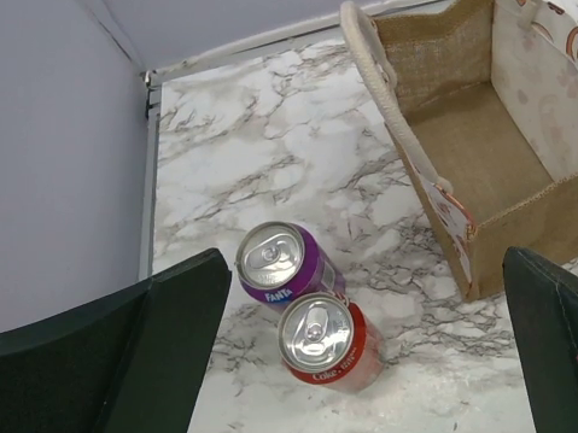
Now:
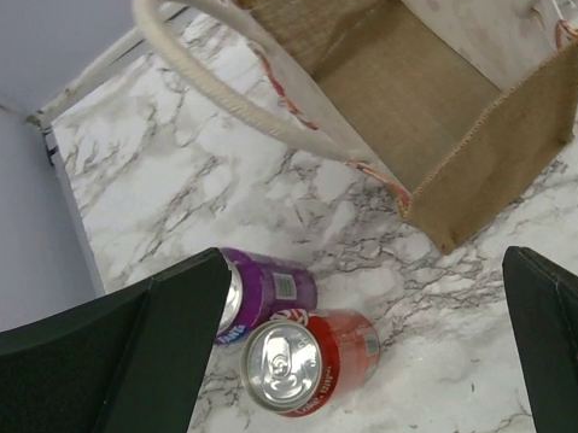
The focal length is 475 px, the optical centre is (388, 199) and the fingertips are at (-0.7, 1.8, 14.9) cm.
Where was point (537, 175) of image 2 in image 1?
[566, 262]
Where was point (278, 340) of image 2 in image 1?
[320, 311]
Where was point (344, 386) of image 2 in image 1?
[348, 380]
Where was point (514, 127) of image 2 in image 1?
[568, 206]
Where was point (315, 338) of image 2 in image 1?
[352, 319]
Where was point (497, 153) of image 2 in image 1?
[547, 225]
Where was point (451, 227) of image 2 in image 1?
[483, 278]
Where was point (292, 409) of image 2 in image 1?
[311, 373]
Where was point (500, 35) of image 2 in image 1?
[572, 136]
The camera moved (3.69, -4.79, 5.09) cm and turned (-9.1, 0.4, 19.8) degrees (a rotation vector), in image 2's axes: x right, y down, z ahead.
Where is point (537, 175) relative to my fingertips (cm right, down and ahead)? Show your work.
Match in image 1: (566, 262)
Lens distortion: small
With the camera's turn undone = (566, 262) rotated by (9.1, -0.4, -19.8) degrees = (560, 124)
Disparity in y = 124 − 175 = -51 px
Pixels from centre = 124 − 199 = -75 px
Depth = (focal length × move down − pixels from centre × move ahead) / disparity = (475 × (-4.79) − (-75) × 5.09) / (-51) = (-2275.25 − (-381.75)) / (-51) = -1893.5 / (-51) = 37.1 cm
Right of the camera = (x − centre x) × depth / focal length = (537 − 388) × 37.1 / 475 = 11.6 cm
Down from the camera = (y − centre y) × depth / focal length = (175 − 199) × 37.1 / 475 = -1.9 cm
Offset = (right, down, depth) − fingertips = (11.6, -1.9, 37.1) − (-0.7, 1.8, 14.9) = (12.3, -3.7, 22.2) cm
Between the fingers? no
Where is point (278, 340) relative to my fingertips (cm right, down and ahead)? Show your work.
Match in image 1: (320, 311)
Lens distortion: small
With the camera's turn undone = (320, 311) rotated by (9.1, -0.4, -19.8) degrees = (347, 251)
Disparity in y = 251 − 340 = -89 px
Pixels from centre = 251 − 199 = 52 px
Depth = (focal length × move down − pixels from centre × move ahead) / disparity = (475 × (-4.79) − 52 × 5.09) / (-89) = (-2275.25 − 264.68) / (-89) = -2539.93 / (-89) = 28.5 cm
Right of the camera = (x − centre x) × depth / focal length = (278 − 388) × 28.5 / 475 = -6.6 cm
Down from the camera = (y − centre y) × depth / focal length = (340 − 199) × 28.5 / 475 = 8.5 cm
Offset = (right, down, depth) − fingertips = (-6.6, 8.5, 28.5) − (-0.7, 1.8, 14.9) = (-5.9, 6.7, 13.6) cm
Between the fingers? no
